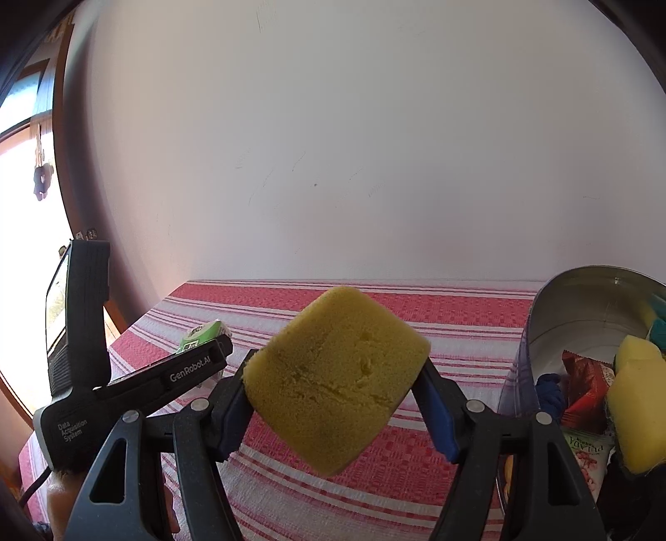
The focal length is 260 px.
Q: Who's farther from the camera here, point (137, 381) or point (128, 206)? Answer in a sentence.
A: In this photo, of point (137, 381) and point (128, 206), the more distant one is point (128, 206).
Q: how far away is point (527, 383) from the camera in this shot
In mm, please. Roughly is fine. Answer in a sentence.
A: The distance between the lens and point (527, 383) is 91 millimetres.
Q: What is the depth value of point (275, 382)? In mm, please. Roughly is fine. Answer in a sentence.
A: In camera coordinates, point (275, 382) has a depth of 79 millimetres.
Q: Relative to the camera, is point (155, 186) farther off than point (357, 207)? Return a boolean.
A: true
Q: What is the distance between the camera and point (465, 85)? In mm, please. Roughly is fine. Answer in a sentence.
A: Measured from the camera, point (465, 85) is 161 millimetres away.
